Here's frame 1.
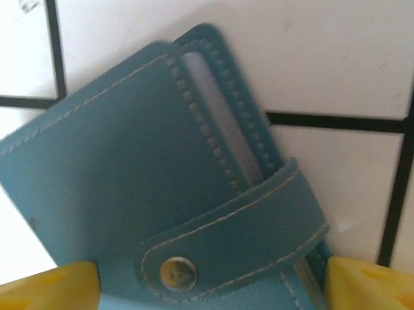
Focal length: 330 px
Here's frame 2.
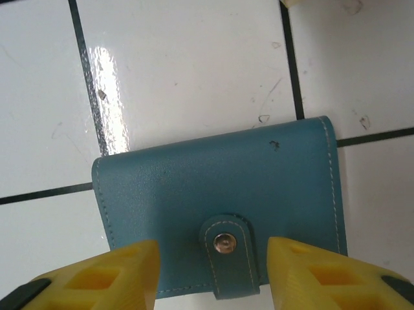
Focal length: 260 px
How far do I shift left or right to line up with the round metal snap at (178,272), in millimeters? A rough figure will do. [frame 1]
To line the gripper up with the round metal snap at (178,272), it needs to move 8 mm left.
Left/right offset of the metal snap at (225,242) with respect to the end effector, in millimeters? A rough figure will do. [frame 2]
The horizontal offset in the image from the tool tip to the metal snap at (225,242) is 6 mm right.
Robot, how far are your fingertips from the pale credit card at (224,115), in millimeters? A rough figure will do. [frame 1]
From the end effector fingertips to the pale credit card at (224,115) it is 46 mm.
